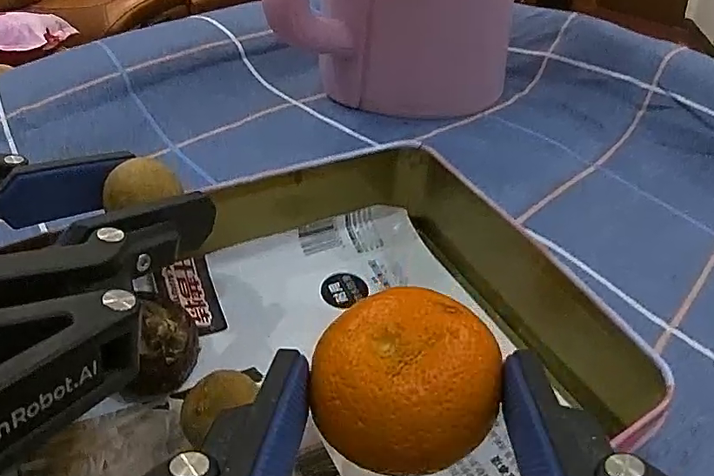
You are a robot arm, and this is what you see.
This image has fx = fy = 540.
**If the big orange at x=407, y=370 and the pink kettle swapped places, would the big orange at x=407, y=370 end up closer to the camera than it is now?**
no

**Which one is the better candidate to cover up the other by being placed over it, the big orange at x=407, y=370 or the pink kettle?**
the pink kettle

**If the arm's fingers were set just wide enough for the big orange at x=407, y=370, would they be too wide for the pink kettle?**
no

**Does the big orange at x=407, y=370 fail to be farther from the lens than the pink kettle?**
yes

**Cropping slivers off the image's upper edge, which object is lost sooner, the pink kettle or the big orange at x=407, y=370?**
the pink kettle

